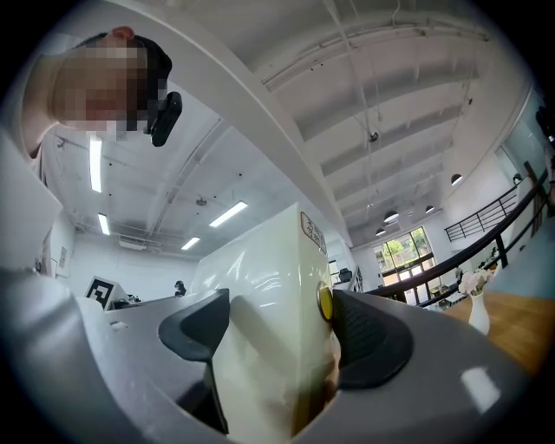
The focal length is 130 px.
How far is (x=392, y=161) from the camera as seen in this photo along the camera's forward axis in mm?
3199

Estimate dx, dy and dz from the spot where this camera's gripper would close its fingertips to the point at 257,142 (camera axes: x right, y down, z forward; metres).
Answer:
(-0.134, -0.647, 0.747)

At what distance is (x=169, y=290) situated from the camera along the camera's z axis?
12.454 feet

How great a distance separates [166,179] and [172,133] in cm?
106.6

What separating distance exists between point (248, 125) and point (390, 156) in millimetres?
4498

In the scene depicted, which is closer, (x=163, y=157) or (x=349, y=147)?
(x=163, y=157)

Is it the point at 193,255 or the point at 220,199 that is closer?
the point at 220,199

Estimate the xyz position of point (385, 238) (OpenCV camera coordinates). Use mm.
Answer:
(5587, 722, 5683)

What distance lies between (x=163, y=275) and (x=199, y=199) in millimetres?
4027

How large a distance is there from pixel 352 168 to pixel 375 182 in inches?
49.06

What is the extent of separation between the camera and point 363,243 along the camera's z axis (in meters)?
6.36

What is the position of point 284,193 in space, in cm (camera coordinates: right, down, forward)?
(19.5, -94.6, 392.3)

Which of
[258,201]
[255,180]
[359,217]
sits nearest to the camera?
[255,180]

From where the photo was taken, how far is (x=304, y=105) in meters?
1.74

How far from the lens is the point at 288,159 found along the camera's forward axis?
105.2 centimetres

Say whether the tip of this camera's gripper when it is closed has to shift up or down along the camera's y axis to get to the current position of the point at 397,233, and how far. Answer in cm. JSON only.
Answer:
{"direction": "down", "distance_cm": 39.0}

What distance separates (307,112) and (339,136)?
3.370ft

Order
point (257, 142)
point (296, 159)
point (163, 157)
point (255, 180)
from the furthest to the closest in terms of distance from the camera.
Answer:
1. point (255, 180)
2. point (163, 157)
3. point (296, 159)
4. point (257, 142)

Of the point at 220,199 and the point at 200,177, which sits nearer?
the point at 200,177

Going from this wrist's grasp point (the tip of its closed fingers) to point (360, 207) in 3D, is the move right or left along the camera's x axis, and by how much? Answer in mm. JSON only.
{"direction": "right", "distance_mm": 3528}

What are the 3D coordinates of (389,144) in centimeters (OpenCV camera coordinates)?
(292.6, -210.4, 248.7)

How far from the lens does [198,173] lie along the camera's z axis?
8.257 feet

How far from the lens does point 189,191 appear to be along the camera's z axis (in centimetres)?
289.0

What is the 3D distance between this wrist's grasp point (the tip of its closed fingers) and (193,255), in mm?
6184

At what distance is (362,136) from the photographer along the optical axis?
96.88 inches

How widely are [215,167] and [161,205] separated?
183.0 centimetres

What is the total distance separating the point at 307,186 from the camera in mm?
1411
